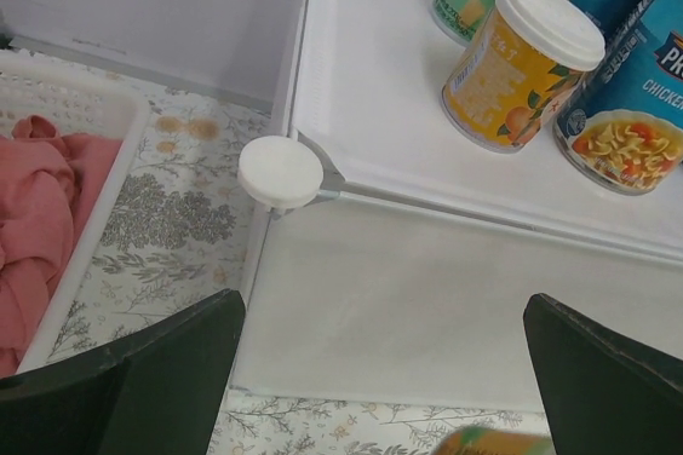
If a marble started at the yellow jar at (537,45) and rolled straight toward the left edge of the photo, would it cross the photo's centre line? Yes.
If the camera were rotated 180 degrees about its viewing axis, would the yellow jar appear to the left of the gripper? Yes.
